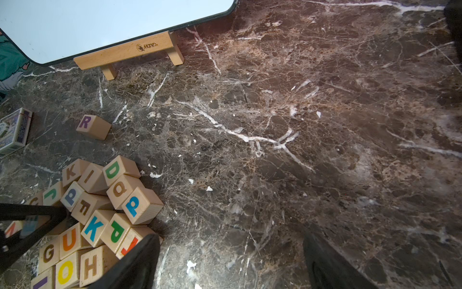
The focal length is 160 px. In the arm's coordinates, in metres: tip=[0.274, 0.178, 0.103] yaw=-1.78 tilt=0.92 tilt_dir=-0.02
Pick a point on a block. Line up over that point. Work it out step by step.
Block: pixel (143, 205)
Going straight down, the gripper lands at: (249, 235)
Gap right in the image ≈ -0.118 m
Gap up in the image ≈ 0.028 m
Image right, in the arm's axes = (cos(yaw), sin(yaw)) = (cos(-1.78), sin(-1.78)) = (-0.208, -0.978)
Image up, in the arm's axes = (-sin(yaw), cos(yaw)) = (0.978, -0.208)
Move = gap right × image right + gap up × image up = -0.118 × (-0.208, -0.978) + 0.028 × (0.978, -0.208) = (0.052, 0.110) m
Target = tip + move = (0.274, 0.178) + (0.052, 0.110) = (0.326, 0.288) m
Distance to move = √(0.052² + 0.110²) = 0.122 m
Lined up before the move (within 0.02 m)? 0.122 ≥ 0.02, so no
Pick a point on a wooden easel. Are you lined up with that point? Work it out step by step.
Wooden easel: pixel (162, 41)
Going straight down, the gripper lands at: (249, 235)
Gap right in the image ≈ -0.116 m
Gap up in the image ≈ 0.251 m
Image right, in the arm's axes = (cos(yaw), sin(yaw)) = (cos(-1.78), sin(-1.78)) = (-0.208, -0.978)
Image up, in the arm's axes = (-sin(yaw), cos(yaw)) = (0.978, -0.208)
Move = gap right × image right + gap up × image up = -0.116 × (-0.208, -0.978) + 0.251 × (0.978, -0.208) = (0.270, 0.061) m
Target = tip + move = (0.274, 0.178) + (0.270, 0.061) = (0.544, 0.239) m
Distance to move = √(0.270² + 0.061²) = 0.277 m
Lined up (within 0.02 m)? 0.277 ≥ 0.02, so no
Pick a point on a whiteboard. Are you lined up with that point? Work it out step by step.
Whiteboard: pixel (56, 30)
Going straight down, the gripper lands at: (249, 235)
Gap right in the image ≈ -0.300 m
Gap up in the image ≈ 0.288 m
Image right, in the arm's axes = (cos(yaw), sin(yaw)) = (cos(-1.78), sin(-1.78)) = (-0.208, -0.978)
Image up, in the arm's axes = (-sin(yaw), cos(yaw)) = (0.978, -0.208)
Move = gap right × image right + gap up × image up = -0.300 × (-0.208, -0.978) + 0.288 × (0.978, -0.208) = (0.344, 0.233) m
Target = tip + move = (0.274, 0.178) + (0.344, 0.233) = (0.618, 0.411) m
Distance to move = √(0.344² + 0.233²) = 0.415 m
Lined up (within 0.02 m)? 0.415 ≥ 0.02, so no
